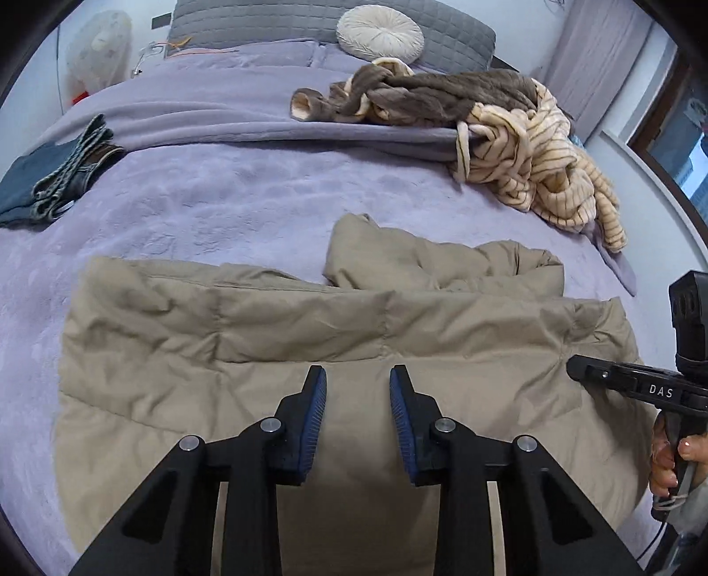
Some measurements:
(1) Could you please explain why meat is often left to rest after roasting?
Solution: Resting lets the juices settle back through the meat, so it stays moist when sliced.
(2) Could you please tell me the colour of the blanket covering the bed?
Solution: Light purple
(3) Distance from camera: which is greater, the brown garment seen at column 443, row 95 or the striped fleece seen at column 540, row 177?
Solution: The striped fleece
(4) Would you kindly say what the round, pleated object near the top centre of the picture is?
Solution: A round cushion
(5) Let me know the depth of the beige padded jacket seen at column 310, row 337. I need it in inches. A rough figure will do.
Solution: 6 inches
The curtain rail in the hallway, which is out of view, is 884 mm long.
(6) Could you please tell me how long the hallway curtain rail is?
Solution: 884 mm
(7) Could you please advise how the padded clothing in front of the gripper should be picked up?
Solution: Gently, by pinching a fold of fabric
